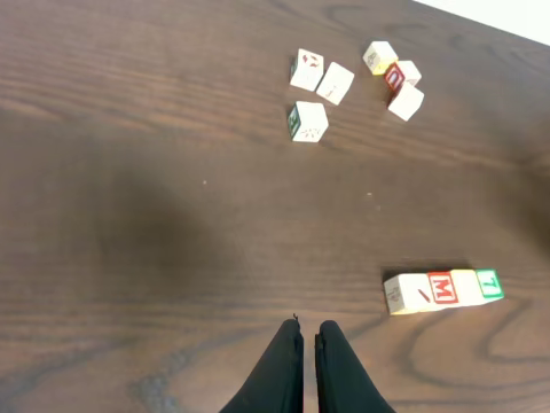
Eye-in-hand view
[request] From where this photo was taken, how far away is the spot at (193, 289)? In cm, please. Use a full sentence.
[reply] Measured from the camera, the spot at (193, 289) is 29.5 centimetres away.
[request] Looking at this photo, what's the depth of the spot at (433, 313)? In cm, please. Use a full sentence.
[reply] The estimated depth of the spot at (433, 313) from the camera is 35.1 centimetres.
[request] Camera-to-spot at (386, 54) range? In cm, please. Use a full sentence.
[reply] Measured from the camera, the spot at (386, 54) is 46.8 centimetres away.
